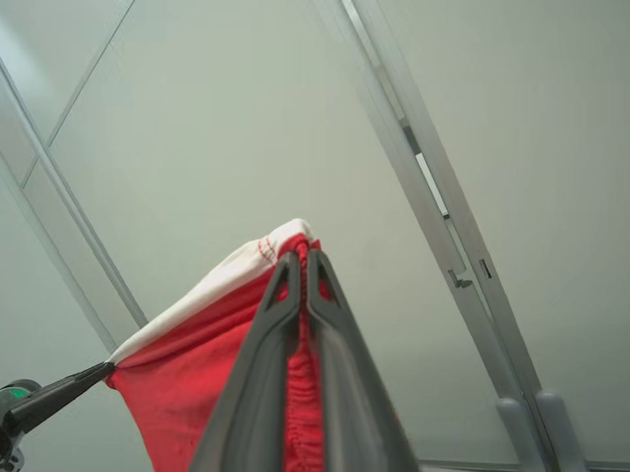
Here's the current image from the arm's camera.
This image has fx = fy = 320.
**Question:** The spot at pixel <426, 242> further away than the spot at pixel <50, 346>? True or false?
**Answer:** false

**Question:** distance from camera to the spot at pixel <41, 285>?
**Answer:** It's about 775 mm away.

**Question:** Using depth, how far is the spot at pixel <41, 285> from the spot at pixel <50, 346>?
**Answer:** Around 158 mm, point to point.

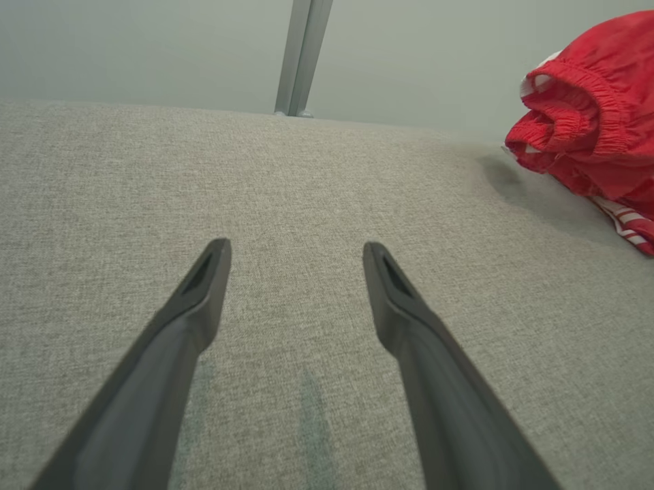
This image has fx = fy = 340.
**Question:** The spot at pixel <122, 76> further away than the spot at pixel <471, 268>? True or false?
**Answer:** true

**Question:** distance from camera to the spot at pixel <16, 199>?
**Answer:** It's about 147 mm away.

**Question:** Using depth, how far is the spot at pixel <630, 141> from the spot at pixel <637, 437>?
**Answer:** Around 190 mm, point to point.

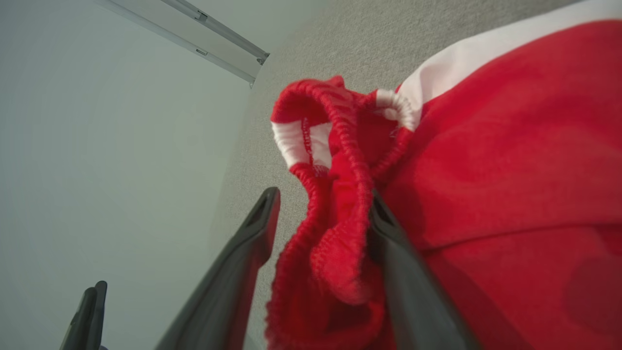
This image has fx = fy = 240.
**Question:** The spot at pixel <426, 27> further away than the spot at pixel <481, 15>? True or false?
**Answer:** true

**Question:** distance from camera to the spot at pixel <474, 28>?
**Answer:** It's about 108 mm away.

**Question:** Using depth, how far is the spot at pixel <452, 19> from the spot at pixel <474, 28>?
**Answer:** Around 16 mm, point to point.

